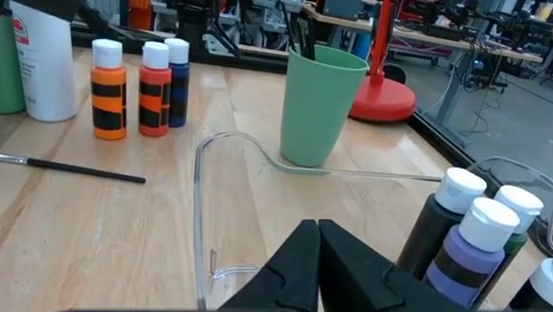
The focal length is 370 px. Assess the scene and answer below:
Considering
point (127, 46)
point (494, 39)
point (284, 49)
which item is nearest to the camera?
point (127, 46)

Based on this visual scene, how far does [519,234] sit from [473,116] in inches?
142.70

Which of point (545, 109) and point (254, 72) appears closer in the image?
point (254, 72)

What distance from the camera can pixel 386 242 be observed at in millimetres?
338

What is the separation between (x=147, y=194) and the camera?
33.3cm

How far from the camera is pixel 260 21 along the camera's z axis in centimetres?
214.9

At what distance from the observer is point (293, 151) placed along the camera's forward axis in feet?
1.409

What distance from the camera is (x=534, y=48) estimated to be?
3.177m

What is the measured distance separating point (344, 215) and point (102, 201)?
0.723 ft

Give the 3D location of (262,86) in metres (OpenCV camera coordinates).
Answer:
(-0.023, -0.119, 0.647)

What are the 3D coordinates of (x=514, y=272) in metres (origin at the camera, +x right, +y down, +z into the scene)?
(0.218, 0.106, 0.331)

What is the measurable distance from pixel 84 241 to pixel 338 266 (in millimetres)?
250

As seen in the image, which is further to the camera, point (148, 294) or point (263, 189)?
point (263, 189)

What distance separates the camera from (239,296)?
6.2 centimetres

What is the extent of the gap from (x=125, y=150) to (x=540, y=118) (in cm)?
450.2

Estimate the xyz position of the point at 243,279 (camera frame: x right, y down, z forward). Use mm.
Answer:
(-24, 90, 270)

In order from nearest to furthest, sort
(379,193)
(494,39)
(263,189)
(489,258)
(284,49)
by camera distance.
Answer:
(489,258) < (263,189) < (379,193) < (284,49) < (494,39)

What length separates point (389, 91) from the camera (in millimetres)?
615

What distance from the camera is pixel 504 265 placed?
0.777 feet

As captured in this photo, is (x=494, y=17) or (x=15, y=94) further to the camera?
(x=494, y=17)

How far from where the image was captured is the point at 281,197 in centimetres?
36.8

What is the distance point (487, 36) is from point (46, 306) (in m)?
3.218

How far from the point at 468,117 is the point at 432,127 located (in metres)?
3.190
